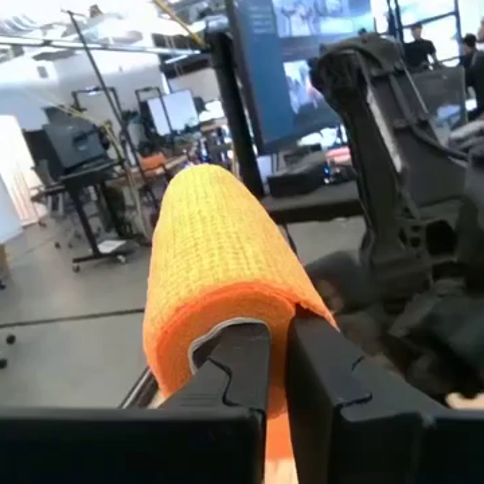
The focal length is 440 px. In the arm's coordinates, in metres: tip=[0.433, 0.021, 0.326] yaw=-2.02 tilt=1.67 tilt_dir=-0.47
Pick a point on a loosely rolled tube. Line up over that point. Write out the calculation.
Loosely rolled tube: pixel (211, 262)
Spot straight below the gripper: (276, 322)
Gap right in the image ≈ -0.011 m
Gap up in the image ≈ -0.005 m (measured in the arm's xy plane; from this camera angle, the point appears above the landing spot)
Image right, in the arm's axes = (cos(yaw), sin(yaw)) = (cos(-2.02), sin(-2.02)) = (-0.434, -0.901)
Image up, in the arm's axes = (-sin(yaw), cos(yaw)) = (0.901, -0.434)
Move = gap right × image right + gap up × image up = -0.011 × (-0.434, -0.901) + (-0.005) × (0.901, -0.434) = (0.000, 0.012) m
Target = tip + move = (0.433, 0.021) + (0.000, 0.012) = (0.433, 0.033) m
Distance to move = √(0.000² + 0.012²) = 0.012 m
Lined up to begin with (within 0.02 m)? 0.012 < 0.02, so yes
